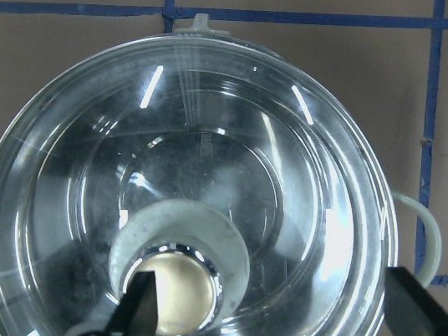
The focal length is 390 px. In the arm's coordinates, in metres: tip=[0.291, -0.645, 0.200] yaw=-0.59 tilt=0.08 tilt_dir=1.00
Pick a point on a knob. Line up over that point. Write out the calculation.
Knob: at (175, 292)
Going straight down, the gripper lands at: (255, 205)
Gap right in the picture: about -0.039 m
Gap up in the picture: about -0.006 m
Picture right, in the arm's axes = (cos(yaw), sin(yaw)) = (cos(-0.59), sin(-0.59)) = (0.831, -0.556)
Picture up, in the arm's axes = (-sin(yaw), cos(yaw)) = (0.556, 0.831)
Move = gap right * picture right + gap up * picture up = -0.039 * (0.831, -0.556) + (-0.006) * (0.556, 0.831) = (-0.036, 0.017) m
Target = tip + move = (0.291, -0.645) + (-0.036, 0.017) = (0.255, -0.628) m
Length of the move = sqrt((-0.036)^2 + 0.017^2) = 0.040 m
Lined up to begin with (within 0.02 m)? 0.040 >= 0.02, so no
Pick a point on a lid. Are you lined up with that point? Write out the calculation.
Lid: at (246, 146)
Going straight down, the gripper lands at: (255, 205)
Gap right in the picture: about -0.006 m
Gap up in the picture: about 0.049 m
Picture right, in the arm's axes = (cos(yaw), sin(yaw)) = (cos(-0.59), sin(-0.59)) = (0.831, -0.556)
Picture up, in the arm's axes = (-sin(yaw), cos(yaw)) = (0.556, 0.831)
Move = gap right * picture right + gap up * picture up = -0.006 * (0.831, -0.556) + 0.049 * (0.556, 0.831) = (0.022, 0.044) m
Target = tip + move = (0.291, -0.645) + (0.022, 0.044) = (0.313, -0.601) m
Length of the move = sqrt(0.022^2 + 0.044^2) = 0.049 m
Lined up (within 0.02 m)? 0.049 >= 0.02, so no
